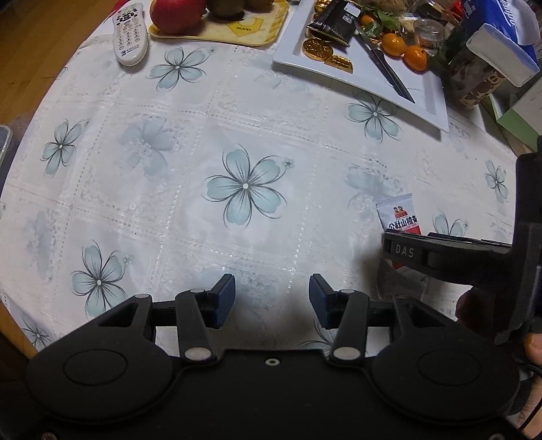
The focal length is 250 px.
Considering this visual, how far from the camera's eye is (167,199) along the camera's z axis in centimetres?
22.7

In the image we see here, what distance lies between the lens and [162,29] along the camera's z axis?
239 mm

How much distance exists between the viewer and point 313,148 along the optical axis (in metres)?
0.253

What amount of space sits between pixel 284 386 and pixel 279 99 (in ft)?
0.896

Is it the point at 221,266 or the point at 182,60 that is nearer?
the point at 221,266

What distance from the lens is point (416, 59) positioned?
0.275m

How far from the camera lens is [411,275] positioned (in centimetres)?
23.5

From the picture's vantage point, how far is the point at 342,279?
0.232m

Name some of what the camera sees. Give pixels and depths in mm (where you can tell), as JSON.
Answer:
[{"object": "grey wrapper", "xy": [400, 288], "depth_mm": 233}, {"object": "tissue pack", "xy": [498, 44]}, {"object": "packet", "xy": [400, 213], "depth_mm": 243}]

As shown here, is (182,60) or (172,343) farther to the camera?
(182,60)

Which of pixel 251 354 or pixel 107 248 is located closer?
pixel 251 354

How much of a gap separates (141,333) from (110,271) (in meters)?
0.186

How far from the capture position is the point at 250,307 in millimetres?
218

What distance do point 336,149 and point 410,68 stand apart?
222 mm

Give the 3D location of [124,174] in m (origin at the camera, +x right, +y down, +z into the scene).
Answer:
(-0.155, -0.049, 0.226)

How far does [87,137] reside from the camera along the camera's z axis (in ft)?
0.745

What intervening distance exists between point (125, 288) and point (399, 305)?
22.8 centimetres

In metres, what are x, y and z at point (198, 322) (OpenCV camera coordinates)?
(-0.026, 0.034, 0.078)
